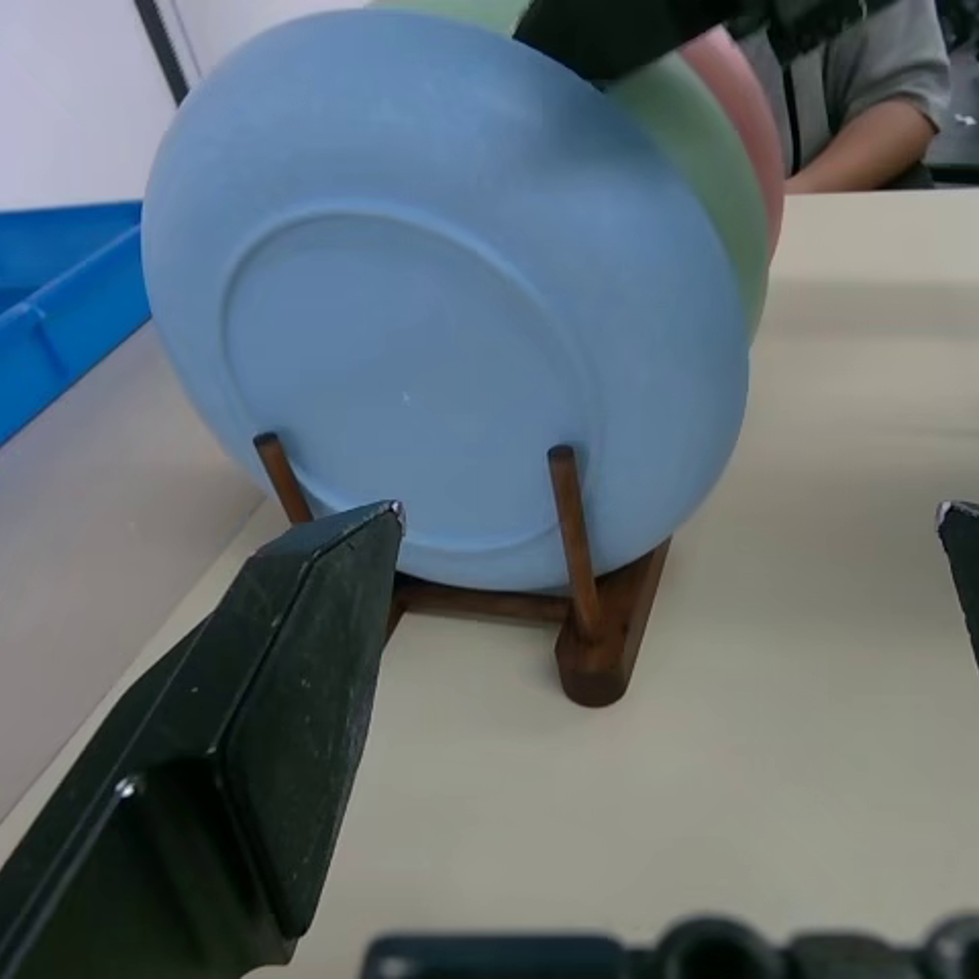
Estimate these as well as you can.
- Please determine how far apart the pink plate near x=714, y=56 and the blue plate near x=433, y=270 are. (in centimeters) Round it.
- Somewhere around 12 centimeters.
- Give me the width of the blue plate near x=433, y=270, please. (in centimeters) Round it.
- I'd put it at 18 centimeters.
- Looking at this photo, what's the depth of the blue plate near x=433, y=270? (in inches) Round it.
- About 8 inches from the camera.
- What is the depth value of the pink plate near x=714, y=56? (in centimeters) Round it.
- Estimated at 25 centimeters.
